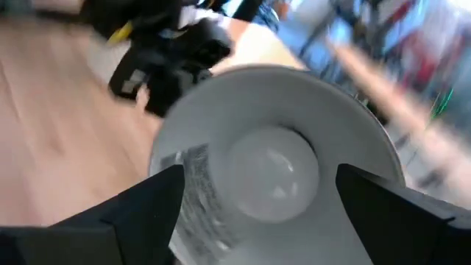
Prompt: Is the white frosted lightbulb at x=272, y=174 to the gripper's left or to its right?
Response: Pretty sure it's right.

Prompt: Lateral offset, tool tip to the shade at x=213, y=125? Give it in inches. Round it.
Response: Maybe 1 in left.

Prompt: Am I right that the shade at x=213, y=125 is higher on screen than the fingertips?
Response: Yep.

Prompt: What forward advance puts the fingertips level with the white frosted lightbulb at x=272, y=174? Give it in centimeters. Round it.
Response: Estimated 6 cm.

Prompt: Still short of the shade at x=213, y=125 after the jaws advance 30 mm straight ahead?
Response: Yep.

